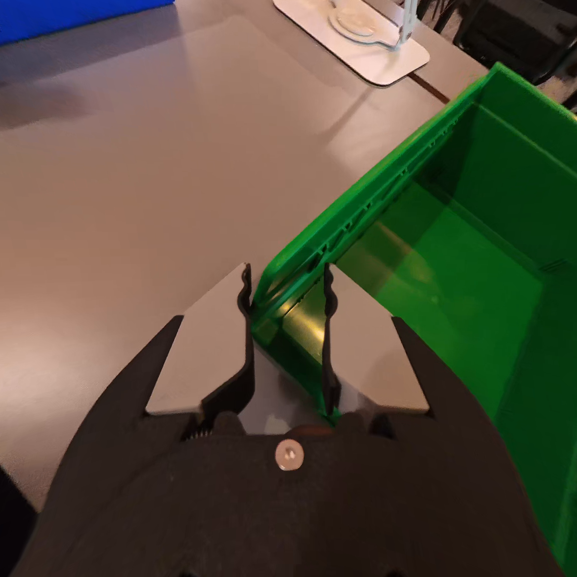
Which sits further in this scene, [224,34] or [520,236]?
[224,34]

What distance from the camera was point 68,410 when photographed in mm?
147

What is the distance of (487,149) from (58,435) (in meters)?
0.403

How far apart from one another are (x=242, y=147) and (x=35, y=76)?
0.203m

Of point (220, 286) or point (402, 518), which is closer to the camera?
point (402, 518)

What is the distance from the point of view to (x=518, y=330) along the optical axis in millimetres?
230

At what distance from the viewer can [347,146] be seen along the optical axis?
0.928 feet

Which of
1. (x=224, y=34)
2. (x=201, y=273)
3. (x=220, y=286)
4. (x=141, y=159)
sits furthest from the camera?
(x=224, y=34)

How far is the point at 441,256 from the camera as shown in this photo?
0.246m

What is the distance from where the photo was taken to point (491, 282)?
0.804ft

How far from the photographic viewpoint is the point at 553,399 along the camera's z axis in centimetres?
17.5

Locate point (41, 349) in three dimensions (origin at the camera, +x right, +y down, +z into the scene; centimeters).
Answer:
(-15.9, 3.9, 15.6)

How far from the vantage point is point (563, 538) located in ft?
0.418

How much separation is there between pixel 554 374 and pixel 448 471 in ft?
0.723

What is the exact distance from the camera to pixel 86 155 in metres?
0.212

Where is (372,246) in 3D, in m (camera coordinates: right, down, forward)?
(0.082, -0.041, 0.234)

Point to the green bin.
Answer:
(358, 218)

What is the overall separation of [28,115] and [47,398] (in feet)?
0.802
